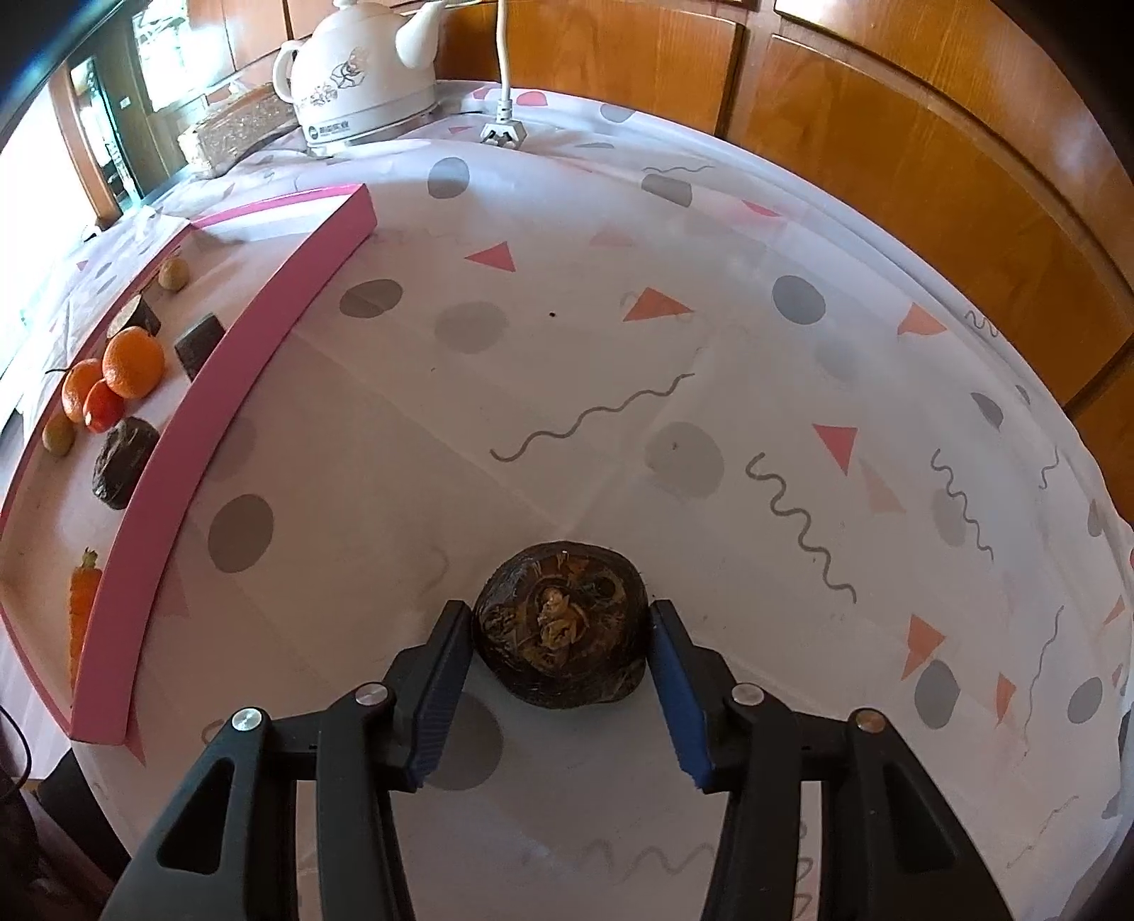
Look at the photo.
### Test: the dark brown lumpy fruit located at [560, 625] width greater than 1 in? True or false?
True

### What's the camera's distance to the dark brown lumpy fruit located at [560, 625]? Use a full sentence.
The camera sees the dark brown lumpy fruit located at [560, 625] at a depth of 4.0 in.

